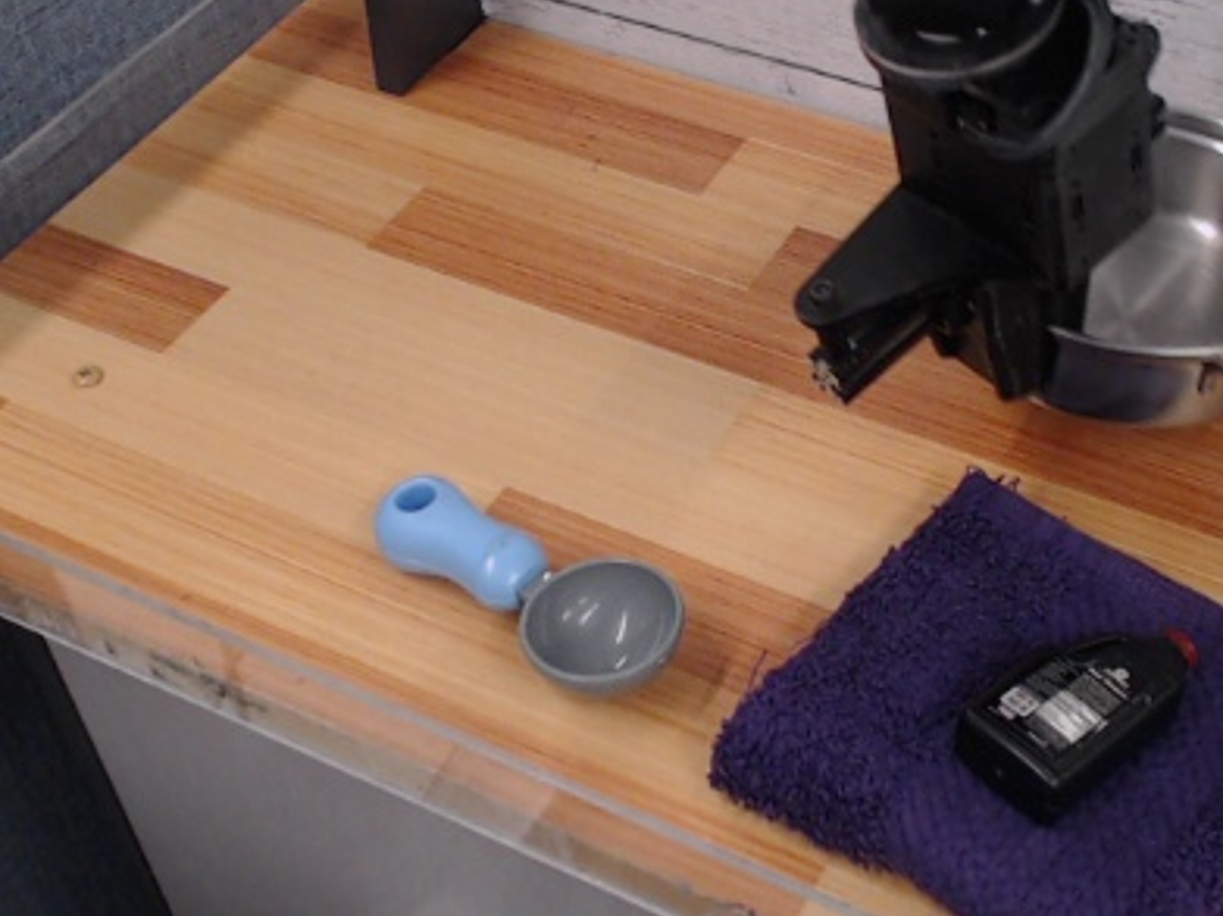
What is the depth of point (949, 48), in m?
0.35
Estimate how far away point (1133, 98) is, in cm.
35.6
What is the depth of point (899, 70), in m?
0.35
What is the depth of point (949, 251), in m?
0.38
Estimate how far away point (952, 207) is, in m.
0.39
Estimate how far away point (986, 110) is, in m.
0.35
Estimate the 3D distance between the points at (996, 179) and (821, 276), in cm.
4.2
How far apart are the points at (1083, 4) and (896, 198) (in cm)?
6.0
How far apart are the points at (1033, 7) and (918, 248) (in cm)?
5.6
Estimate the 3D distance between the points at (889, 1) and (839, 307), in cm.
6.2
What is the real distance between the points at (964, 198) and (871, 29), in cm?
4.2
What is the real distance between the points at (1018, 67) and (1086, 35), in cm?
1.4
